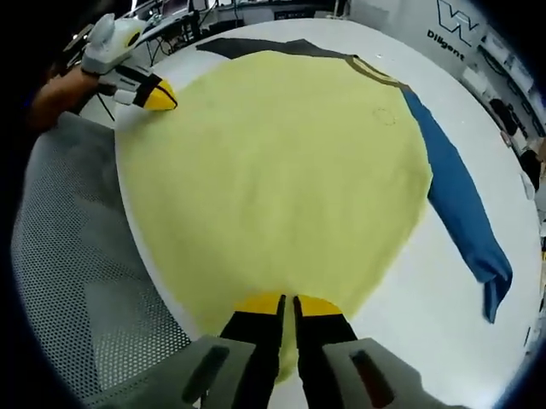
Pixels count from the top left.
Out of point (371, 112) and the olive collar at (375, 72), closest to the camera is point (371, 112).
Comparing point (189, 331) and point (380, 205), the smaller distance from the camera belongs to point (189, 331).
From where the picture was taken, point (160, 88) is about 15.9 cm away.
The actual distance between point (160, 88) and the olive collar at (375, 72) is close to 34.5 cm.
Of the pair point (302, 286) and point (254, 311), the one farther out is point (302, 286).
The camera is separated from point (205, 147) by 16.0 cm.
